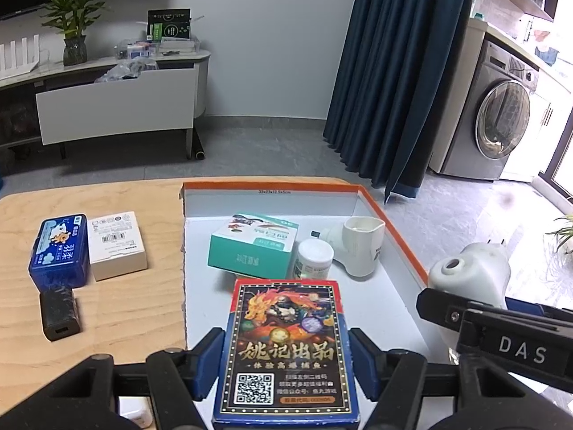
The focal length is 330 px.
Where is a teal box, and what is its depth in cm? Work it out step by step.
Location: (251, 251)
Opposite edges: (210, 238), (293, 251)
Size in pixels = sqrt((293 - 210)^2 + (251 - 238)^2) = 84 px
True size: about 7.2 cm
Depth = focal length * true size / size in pixels = 330 * 7.2 / 84 = 28.3 cm
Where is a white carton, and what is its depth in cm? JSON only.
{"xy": [117, 245], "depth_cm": 30.6}
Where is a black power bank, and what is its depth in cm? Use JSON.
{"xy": [60, 314], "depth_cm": 23.8}
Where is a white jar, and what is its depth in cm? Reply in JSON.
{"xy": [313, 260], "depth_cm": 28.9}
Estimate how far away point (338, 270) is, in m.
0.362
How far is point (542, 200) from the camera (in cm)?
190.5
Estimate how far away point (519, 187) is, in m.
1.947
